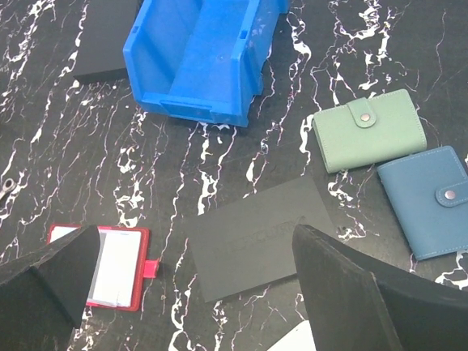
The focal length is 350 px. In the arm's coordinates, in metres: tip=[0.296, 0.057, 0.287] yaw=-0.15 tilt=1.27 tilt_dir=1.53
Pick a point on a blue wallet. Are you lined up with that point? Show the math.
Blue wallet: pixel (437, 201)
Spot straight below the gripper: (275, 288)
Offset right in the picture ≈ 0.170 m
Offset up in the picture ≈ 0.074 m
Picture right, in the arm's axes = (cos(yaw), sin(yaw)) = (cos(-0.15), sin(-0.15)) = (0.989, -0.149)
Picture up, in the arm's axes = (-sin(yaw), cos(yaw)) = (0.149, 0.989)
Move = offset right × picture right + offset up × picture up = 0.170 × (0.989, -0.149) + 0.074 × (0.149, 0.989) = (0.179, 0.048) m
Goal = tip + move = (0.296, 0.057) + (0.179, 0.048) = (0.475, 0.105) m
Distance to move = √(0.179² + 0.048²) = 0.185 m
Lined up (within 0.02 m)? 0.185 ≥ 0.02, so no
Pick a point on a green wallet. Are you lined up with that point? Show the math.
Green wallet: pixel (368, 128)
Spot straight below the gripper: (275, 288)
Offset right in the picture ≈ 0.121 m
Offset up in the picture ≈ 0.167 m
Picture right, in the arm's axes = (cos(yaw), sin(yaw)) = (cos(-0.15), sin(-0.15)) = (0.989, -0.149)
Picture up, in the arm's axes = (-sin(yaw), cos(yaw)) = (0.149, 0.989)
Move = offset right × picture right + offset up × picture up = 0.121 × (0.989, -0.149) + 0.167 × (0.149, 0.989) = (0.145, 0.147) m
Goal = tip + move = (0.296, 0.057) + (0.145, 0.147) = (0.441, 0.204) m
Distance to move = √(0.145² + 0.147²) = 0.206 m
Lined up (within 0.02 m)? 0.206 ≥ 0.02, so no
